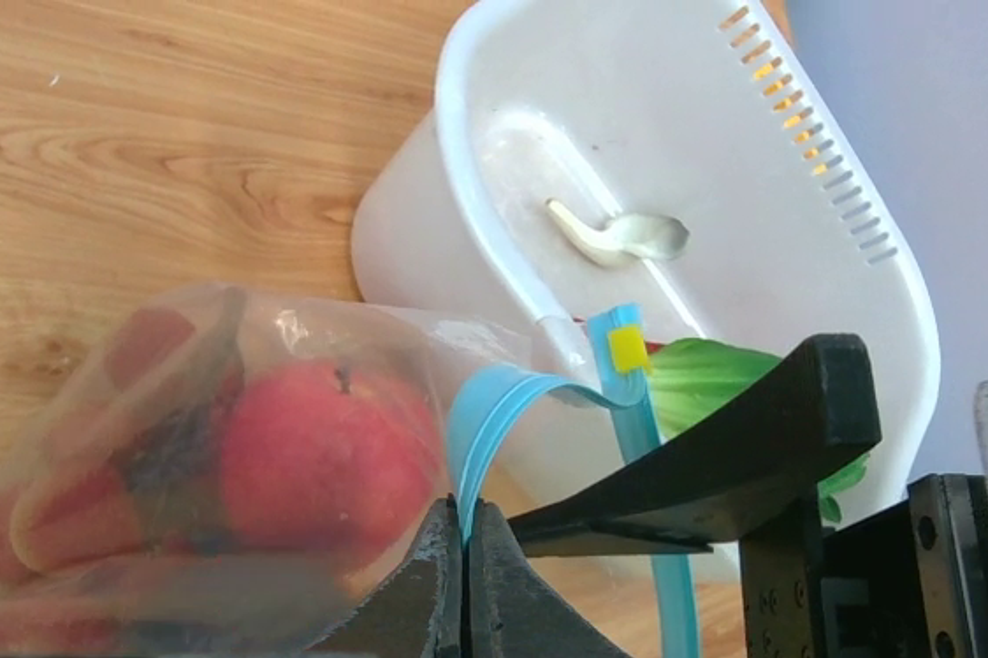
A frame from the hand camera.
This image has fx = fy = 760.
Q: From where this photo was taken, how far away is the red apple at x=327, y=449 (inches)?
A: 9.5 in, roughly.
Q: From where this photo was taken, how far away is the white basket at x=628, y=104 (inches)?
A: 19.6 in, roughly.
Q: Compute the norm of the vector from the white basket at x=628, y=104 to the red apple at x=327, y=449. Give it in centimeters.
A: Around 36.8 cm.
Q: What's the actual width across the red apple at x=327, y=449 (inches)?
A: The red apple at x=327, y=449: about 2.8 in.
